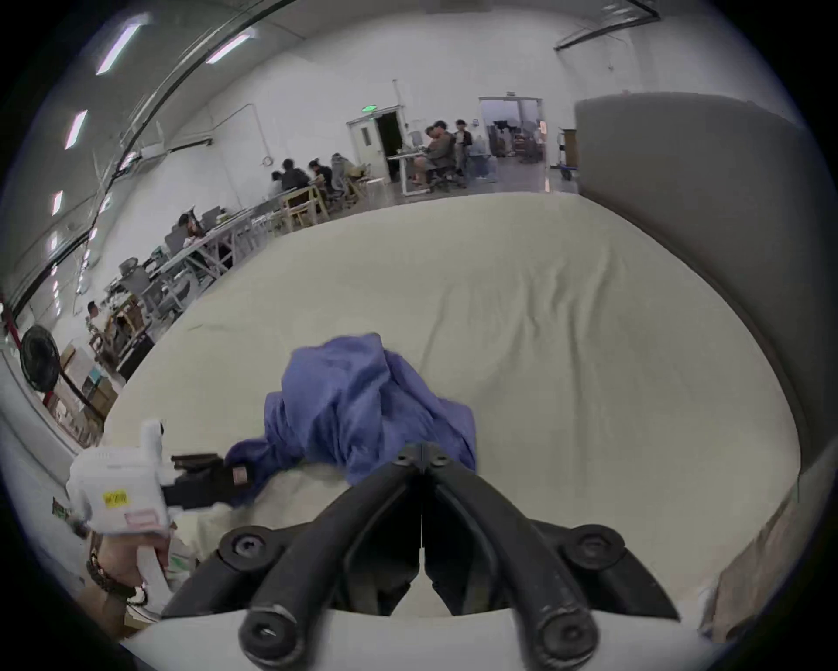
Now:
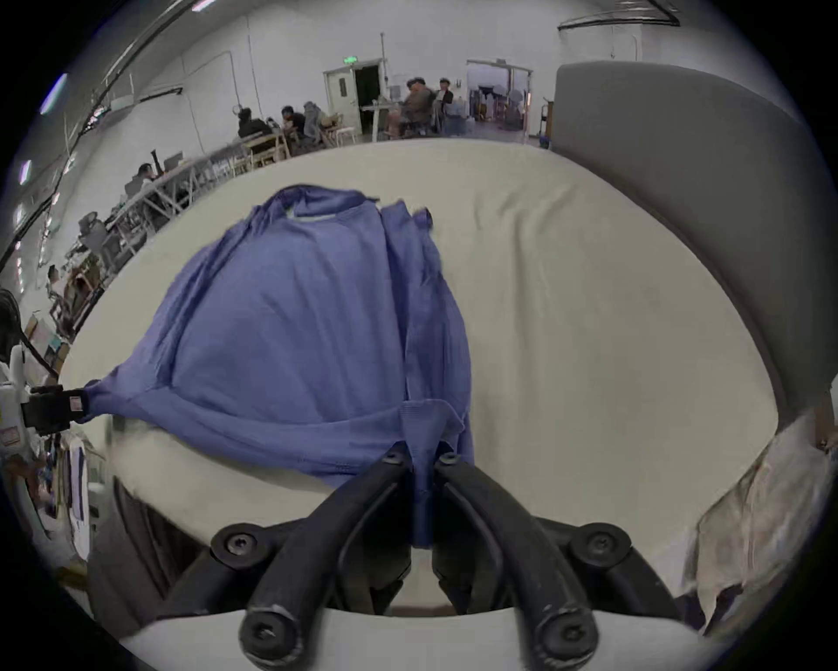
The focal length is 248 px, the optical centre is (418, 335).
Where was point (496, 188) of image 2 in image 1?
[544, 271]
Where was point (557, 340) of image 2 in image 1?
[607, 462]
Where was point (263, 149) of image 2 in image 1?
[298, 202]
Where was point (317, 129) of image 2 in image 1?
[345, 181]
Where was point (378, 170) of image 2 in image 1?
[424, 249]
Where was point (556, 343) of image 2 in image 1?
[607, 465]
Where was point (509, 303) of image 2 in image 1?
[570, 431]
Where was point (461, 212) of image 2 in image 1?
[519, 315]
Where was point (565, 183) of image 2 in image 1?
[604, 250]
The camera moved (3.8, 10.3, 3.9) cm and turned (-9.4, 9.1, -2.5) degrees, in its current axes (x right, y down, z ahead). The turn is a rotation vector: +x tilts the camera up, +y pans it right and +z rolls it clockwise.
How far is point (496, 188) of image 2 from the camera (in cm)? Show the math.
In image 1: (544, 271)
Lens distortion: too large to triangulate
Depth by eye ≈ 44.5 cm
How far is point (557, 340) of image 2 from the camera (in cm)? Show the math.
In image 1: (607, 462)
Lens distortion: too large to triangulate
Depth by eye ≈ 20.1 cm
